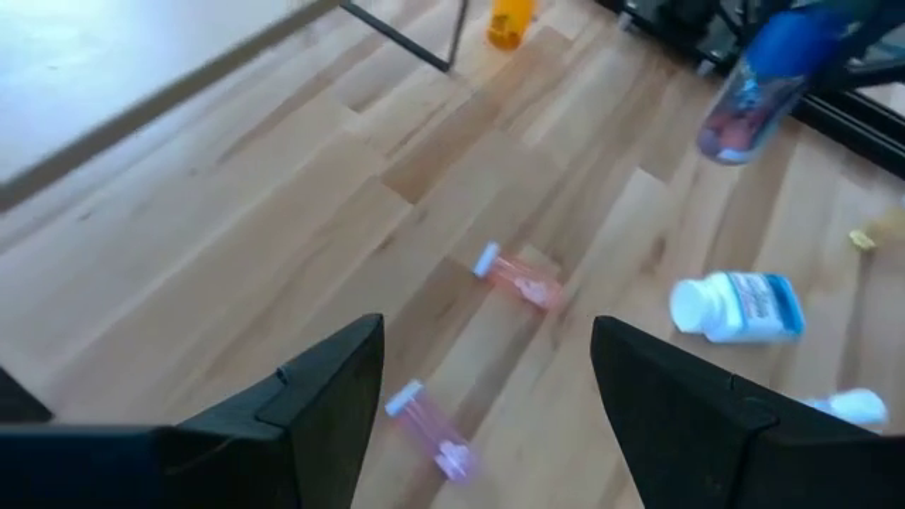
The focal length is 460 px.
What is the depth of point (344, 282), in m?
0.327
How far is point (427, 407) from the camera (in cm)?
29.8
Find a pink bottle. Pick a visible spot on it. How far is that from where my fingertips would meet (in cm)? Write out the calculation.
Where the fingertips would meet: at (497, 338), depth ~ 11.0 cm
Pink bottle: at (410, 405), depth ~ 29.3 cm
Forward = object depth - fingertip depth = 29.3 - 11.0 = 18.3 cm
Right of the fingertips ~ -3.9 cm
Down from the fingertips ~ 7.5 cm
Total distance = sqrt(forward**2 + right**2 + down**2) = sqrt(18.3**2 + (-3.9)**2 + 7.5**2) = 20.2 cm
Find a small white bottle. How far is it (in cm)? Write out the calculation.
Position in the image: (733, 306)
Opposite edges: (737, 273), (737, 341)
Size in the image = 341 - 273 = 68 px
Actual size ~ 5.1 cm
Distance from the camera = focal length * actual size / size in the image = 460 * 5.1 / 68 = 34.5 cm
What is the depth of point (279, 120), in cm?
38.0
